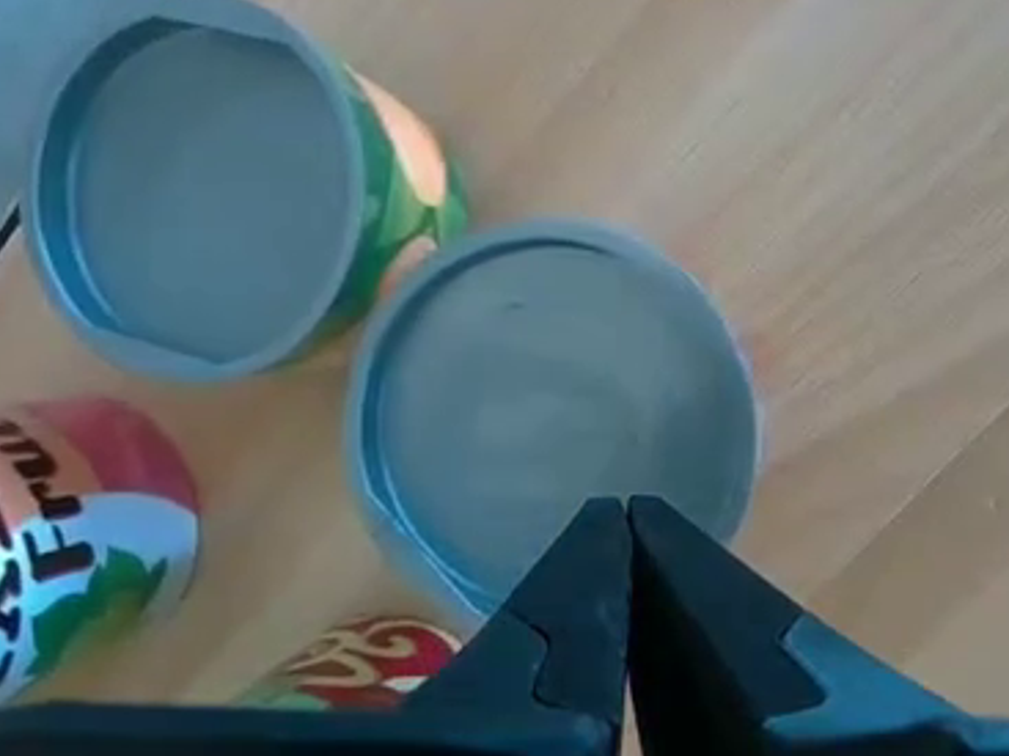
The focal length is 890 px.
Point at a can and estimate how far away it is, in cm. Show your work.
Location: (243, 193)
Edge pixels: (95, 50), (341, 331)
Size in the image = sqrt((341 - 95)^2 + (331 - 50)^2) = 373 px
Physical size ≈ 6.4 cm
Depth = focal length * physical size / size in the image = 890 * 6.4 / 373 = 15.3 cm
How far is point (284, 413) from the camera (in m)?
0.211
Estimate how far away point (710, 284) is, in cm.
18.6
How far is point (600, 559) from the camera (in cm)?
8.5
